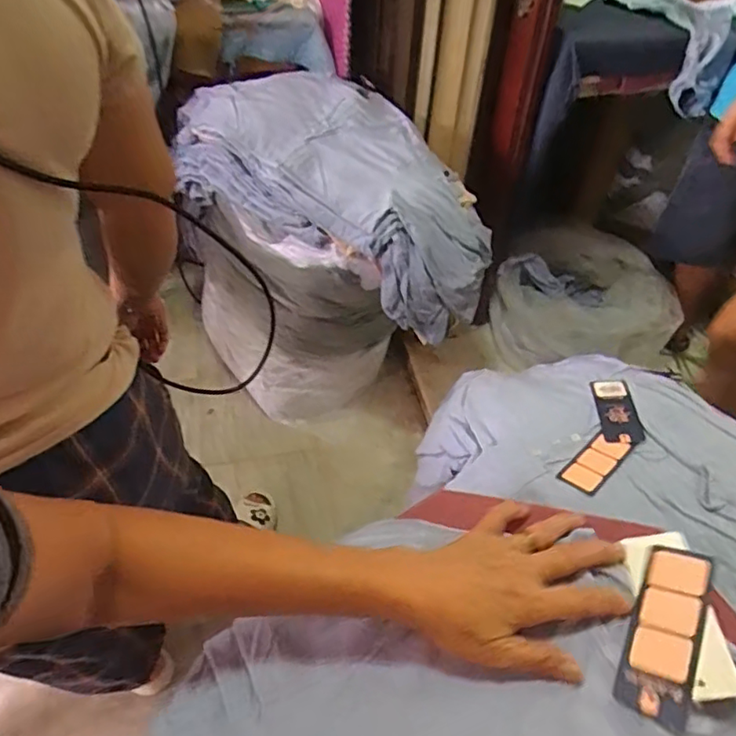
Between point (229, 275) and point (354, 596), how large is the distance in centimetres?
127.9

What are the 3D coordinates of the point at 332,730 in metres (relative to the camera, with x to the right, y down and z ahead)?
(-0.023, 0.235, 0.382)

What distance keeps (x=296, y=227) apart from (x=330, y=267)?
0.359ft

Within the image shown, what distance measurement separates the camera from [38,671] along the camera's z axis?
80.2 centimetres

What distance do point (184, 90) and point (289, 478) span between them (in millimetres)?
1104

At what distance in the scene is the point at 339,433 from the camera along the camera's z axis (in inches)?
63.16

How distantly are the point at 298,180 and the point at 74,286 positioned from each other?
2.625 ft

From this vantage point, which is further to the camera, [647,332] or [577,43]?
[647,332]

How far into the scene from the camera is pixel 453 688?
0.397 meters

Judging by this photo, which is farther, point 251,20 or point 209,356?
point 209,356

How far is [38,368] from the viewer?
1.698 ft

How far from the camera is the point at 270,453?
5.295ft

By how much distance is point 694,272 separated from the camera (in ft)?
5.490

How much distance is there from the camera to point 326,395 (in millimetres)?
1592

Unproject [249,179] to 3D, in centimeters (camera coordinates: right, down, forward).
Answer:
(-26.2, -41.8, 130.4)

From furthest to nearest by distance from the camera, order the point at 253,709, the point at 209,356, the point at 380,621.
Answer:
the point at 209,356, the point at 380,621, the point at 253,709

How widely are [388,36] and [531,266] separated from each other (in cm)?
73.9

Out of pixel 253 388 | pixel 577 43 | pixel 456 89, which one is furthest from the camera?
pixel 253 388

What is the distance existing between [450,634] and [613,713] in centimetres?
11.4

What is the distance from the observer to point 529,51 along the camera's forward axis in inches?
51.44

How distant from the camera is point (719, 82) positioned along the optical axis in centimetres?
135.8

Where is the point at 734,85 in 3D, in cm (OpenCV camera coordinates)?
(85.2, -65.7, 136.6)
